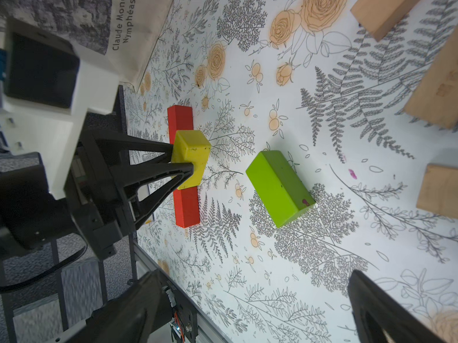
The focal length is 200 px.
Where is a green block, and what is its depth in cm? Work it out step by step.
Location: (280, 188)
Opposite edges: (257, 155), (298, 217)
Size in pixels = √((298 − 257)² + (217 − 155)²) = 74 px
Real size ≈ 6.2 cm
Distance = focal length × real size / size in pixels = 200 × 6.2 / 74 = 16.8 cm
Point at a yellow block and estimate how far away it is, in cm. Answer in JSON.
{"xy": [192, 157], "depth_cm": 21.0}
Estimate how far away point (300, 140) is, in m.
0.18
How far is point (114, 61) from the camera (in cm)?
38.5
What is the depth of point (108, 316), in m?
0.07
